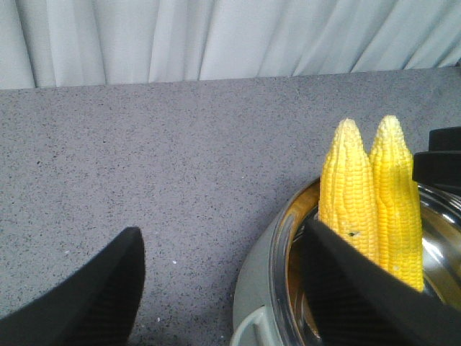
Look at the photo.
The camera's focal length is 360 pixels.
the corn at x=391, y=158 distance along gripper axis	16.3 cm
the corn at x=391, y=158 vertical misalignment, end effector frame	3.5 cm down
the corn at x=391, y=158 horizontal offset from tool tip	13.7 cm to the right
